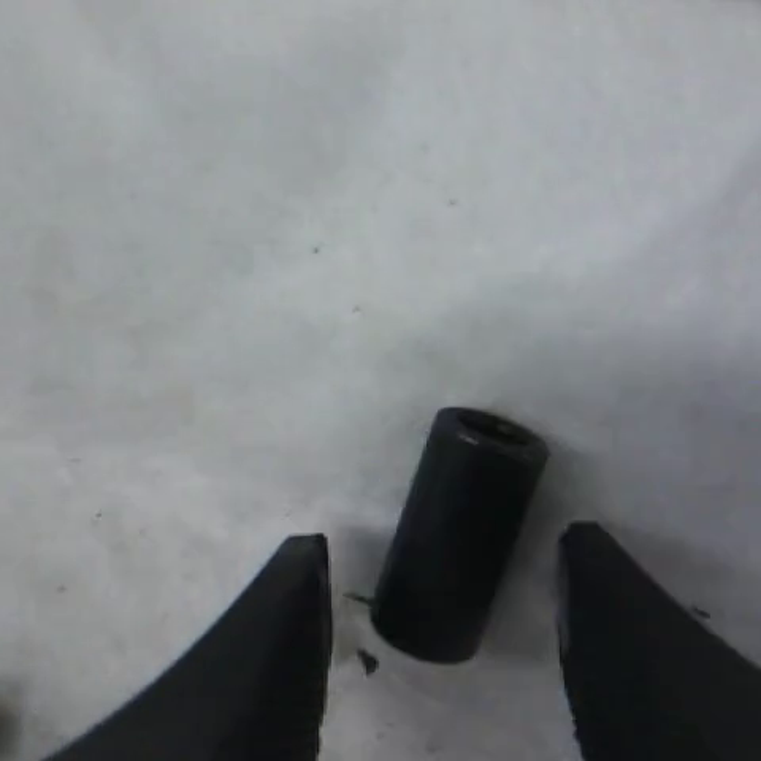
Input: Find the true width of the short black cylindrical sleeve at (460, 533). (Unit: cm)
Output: 1.8
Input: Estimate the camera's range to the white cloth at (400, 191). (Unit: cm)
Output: 12.5
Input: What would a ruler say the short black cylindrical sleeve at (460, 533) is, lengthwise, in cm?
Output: 3.8
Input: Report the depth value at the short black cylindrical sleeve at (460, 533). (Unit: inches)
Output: 4.5
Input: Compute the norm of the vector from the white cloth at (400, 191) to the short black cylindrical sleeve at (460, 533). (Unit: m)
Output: 0.054
